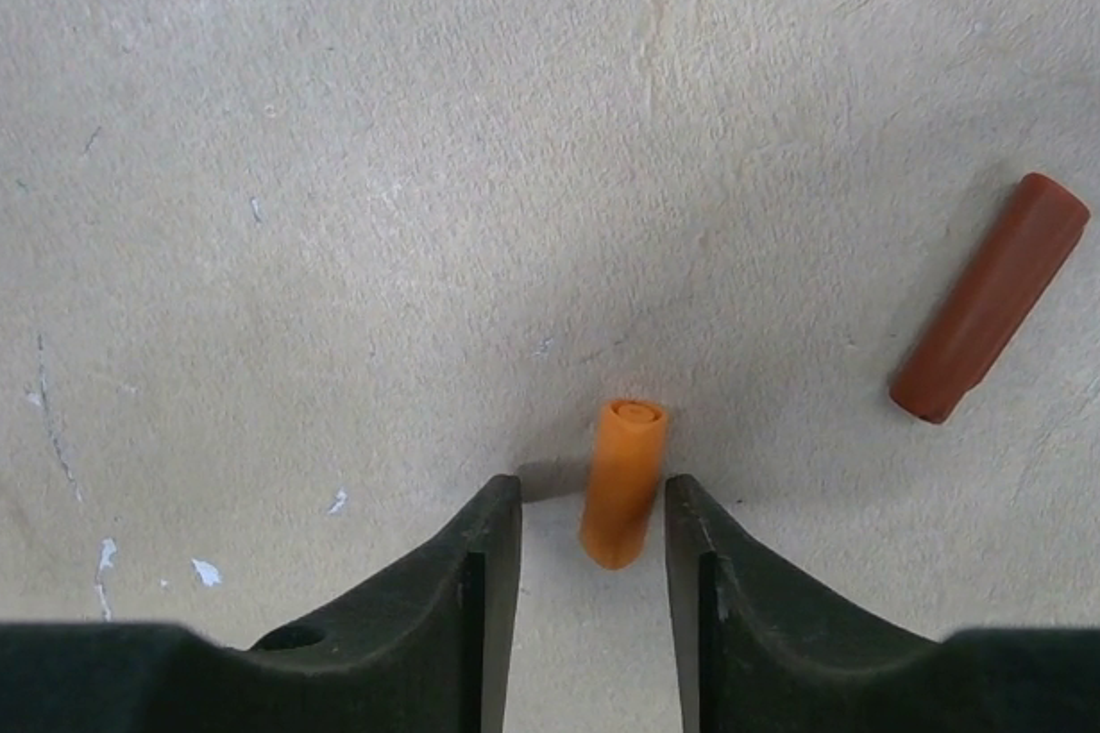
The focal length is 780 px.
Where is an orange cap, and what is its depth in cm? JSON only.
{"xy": [632, 422], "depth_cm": 14.0}
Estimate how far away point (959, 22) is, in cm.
11.6
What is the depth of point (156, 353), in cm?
14.6
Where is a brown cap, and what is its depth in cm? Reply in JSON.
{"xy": [1036, 231], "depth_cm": 11.9}
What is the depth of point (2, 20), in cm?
12.3
